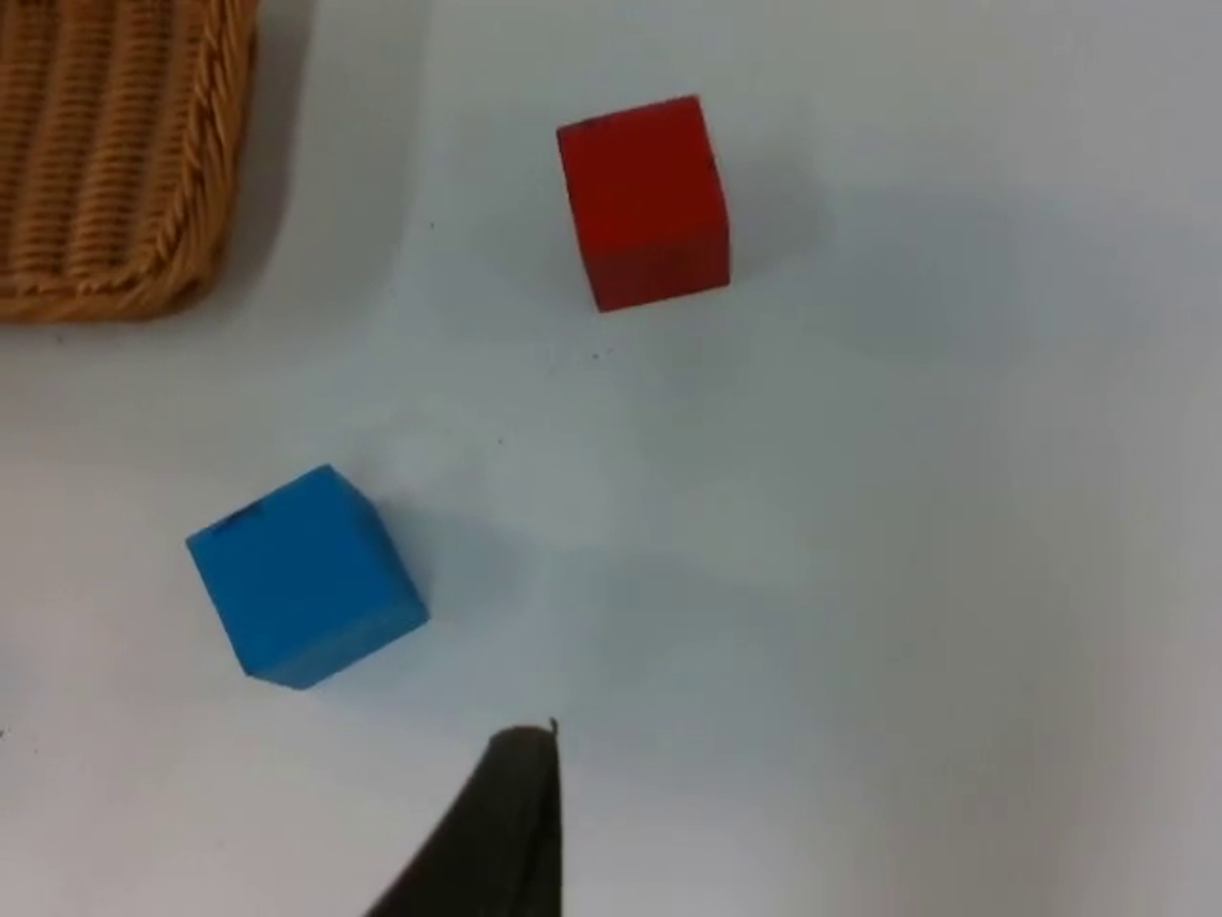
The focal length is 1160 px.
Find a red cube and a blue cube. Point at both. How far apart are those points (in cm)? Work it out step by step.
Red cube: at (644, 201), depth ≈ 37.4 cm
Blue cube: at (306, 577), depth ≈ 35.1 cm
Gap in the image plane ≈ 15.7 cm
Depth gap = 37.4 - 35.1 = 2.3 cm
Distance = √(gap in the image plane² + depth gap²) = √(15.7² + 2.3²) = 15.9 cm
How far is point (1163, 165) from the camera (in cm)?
41.3
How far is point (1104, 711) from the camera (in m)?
0.363
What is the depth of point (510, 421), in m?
0.411
